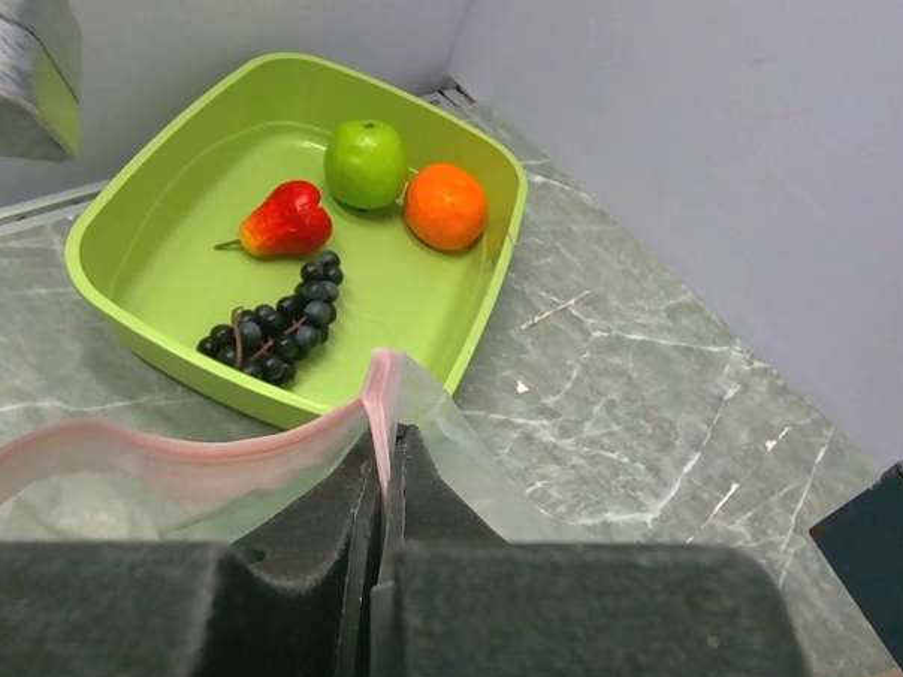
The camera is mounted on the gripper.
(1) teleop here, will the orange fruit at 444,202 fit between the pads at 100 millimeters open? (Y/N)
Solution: Y
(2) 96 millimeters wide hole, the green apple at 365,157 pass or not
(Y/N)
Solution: Y
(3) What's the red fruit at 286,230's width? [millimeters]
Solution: A grasp on the red fruit at 286,230 requires a jaw opening of about 70 millimeters.
